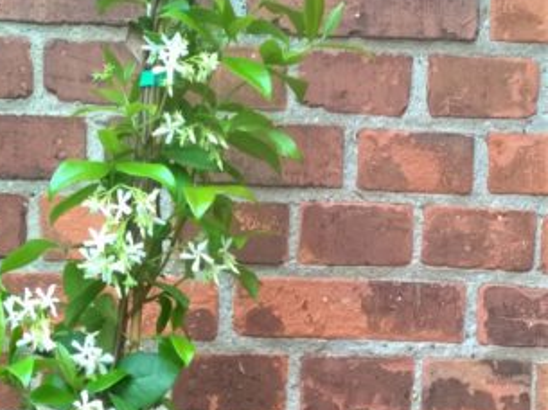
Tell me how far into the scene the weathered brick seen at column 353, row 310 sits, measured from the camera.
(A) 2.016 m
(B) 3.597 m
A
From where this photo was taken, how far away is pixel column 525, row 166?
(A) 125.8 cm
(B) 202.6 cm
B
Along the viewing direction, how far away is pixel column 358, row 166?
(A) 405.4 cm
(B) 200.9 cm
B
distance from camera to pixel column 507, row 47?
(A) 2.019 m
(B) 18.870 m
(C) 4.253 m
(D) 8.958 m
A
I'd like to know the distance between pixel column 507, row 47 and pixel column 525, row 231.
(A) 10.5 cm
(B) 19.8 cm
B
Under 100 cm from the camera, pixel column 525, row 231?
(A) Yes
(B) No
B
